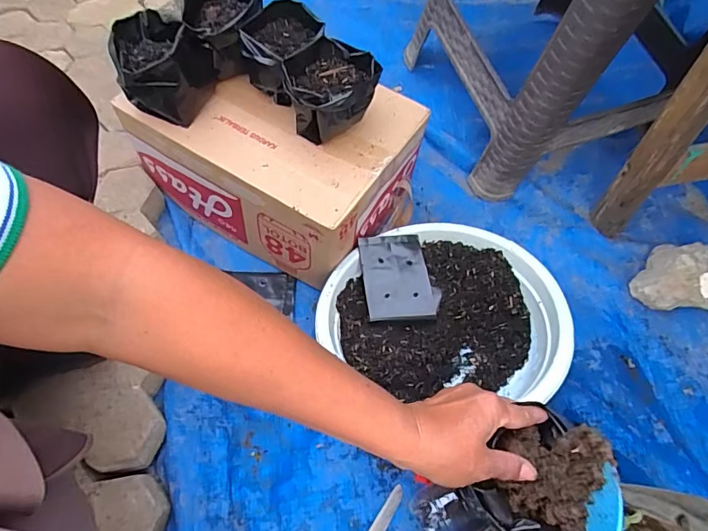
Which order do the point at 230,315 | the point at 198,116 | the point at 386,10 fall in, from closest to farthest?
the point at 230,315 < the point at 198,116 < the point at 386,10

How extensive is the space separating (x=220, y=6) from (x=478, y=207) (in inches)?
19.87

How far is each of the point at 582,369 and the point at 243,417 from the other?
481mm

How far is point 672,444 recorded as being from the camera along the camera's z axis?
611mm

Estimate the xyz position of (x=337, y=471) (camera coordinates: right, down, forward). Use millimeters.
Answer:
(-21, 258, 579)

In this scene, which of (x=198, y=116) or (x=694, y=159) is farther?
(x=694, y=159)

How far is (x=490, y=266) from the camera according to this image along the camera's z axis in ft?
2.136

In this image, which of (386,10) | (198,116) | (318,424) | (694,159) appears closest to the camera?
(318,424)

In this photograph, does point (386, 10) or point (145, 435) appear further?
point (386, 10)

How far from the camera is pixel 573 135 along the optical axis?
0.689 metres

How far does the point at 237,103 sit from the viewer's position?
0.648 m

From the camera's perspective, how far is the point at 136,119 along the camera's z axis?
2.022 feet

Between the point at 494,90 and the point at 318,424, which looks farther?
the point at 494,90

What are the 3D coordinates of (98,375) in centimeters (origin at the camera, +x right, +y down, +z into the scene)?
(-32.8, 14.1, 59.5)

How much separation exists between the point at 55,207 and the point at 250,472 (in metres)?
0.474

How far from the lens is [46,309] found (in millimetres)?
216

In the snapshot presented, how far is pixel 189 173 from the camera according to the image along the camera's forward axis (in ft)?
2.094

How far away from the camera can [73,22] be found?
967mm

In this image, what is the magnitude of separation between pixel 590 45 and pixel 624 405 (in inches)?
18.45

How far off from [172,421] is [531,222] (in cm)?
63.0

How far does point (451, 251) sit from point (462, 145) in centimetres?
26.0

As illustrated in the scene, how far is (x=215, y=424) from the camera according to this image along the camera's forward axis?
0.598m

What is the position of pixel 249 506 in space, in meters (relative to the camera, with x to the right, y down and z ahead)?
(-0.128, 0.294, 0.566)
